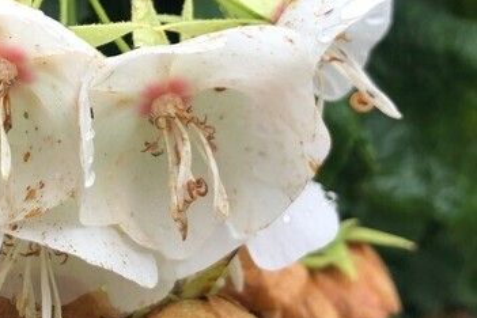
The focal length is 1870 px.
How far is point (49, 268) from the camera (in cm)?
23.9
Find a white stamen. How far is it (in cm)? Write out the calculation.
Pixel: (184, 159)
Opposite edges: (167, 93), (185, 237)
Size in pixels = sqrt((185 - 167)^2 + (237 - 93)^2) = 145 px
Real size: about 1.8 cm
Distance = focal length * real size / size in pixels = 1870 * 1.8 / 145 = 23.2 cm
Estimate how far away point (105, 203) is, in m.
0.229
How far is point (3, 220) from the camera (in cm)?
22.4
